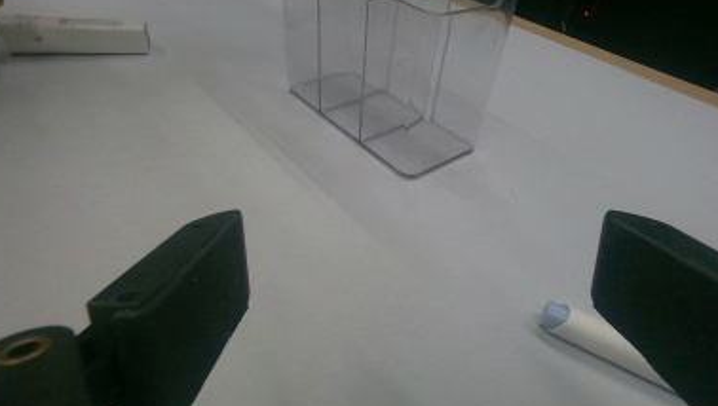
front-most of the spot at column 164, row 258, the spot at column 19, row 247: The spot at column 164, row 258.
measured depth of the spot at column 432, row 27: 0.169 m.
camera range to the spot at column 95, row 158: 0.218 m.
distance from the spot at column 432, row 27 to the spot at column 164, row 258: 0.143 m.
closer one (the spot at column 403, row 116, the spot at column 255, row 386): The spot at column 255, row 386.
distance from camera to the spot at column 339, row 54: 0.222 m.
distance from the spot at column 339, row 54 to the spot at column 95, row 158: 0.138 m.
